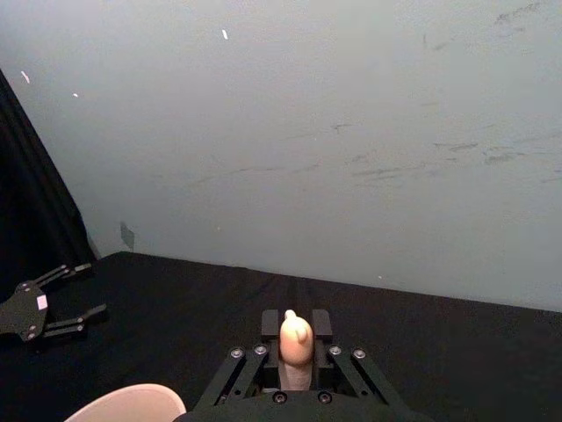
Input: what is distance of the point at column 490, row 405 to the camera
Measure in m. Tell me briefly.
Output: It's 0.280m away.
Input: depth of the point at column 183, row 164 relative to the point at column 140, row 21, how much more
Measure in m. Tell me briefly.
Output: Close to 0.087m.
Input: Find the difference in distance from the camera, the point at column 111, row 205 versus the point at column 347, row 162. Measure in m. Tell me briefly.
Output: Something like 0.391m.
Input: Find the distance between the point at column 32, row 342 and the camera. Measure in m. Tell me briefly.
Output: Around 0.334m.
